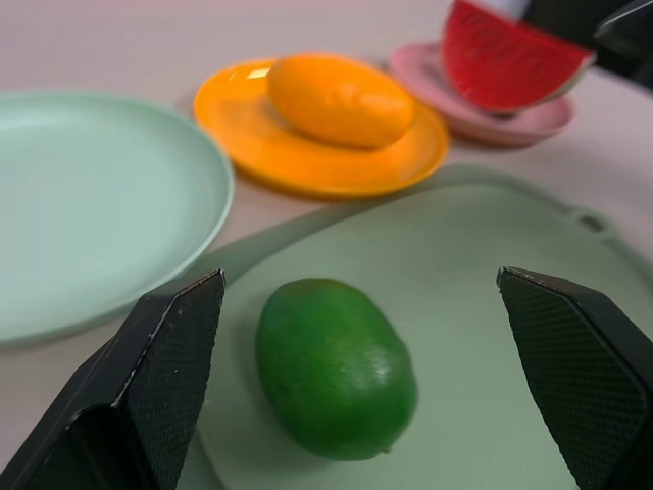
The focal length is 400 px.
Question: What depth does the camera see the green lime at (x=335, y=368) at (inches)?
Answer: about 5.5 inches

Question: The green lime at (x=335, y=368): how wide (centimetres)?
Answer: about 5.4 centimetres

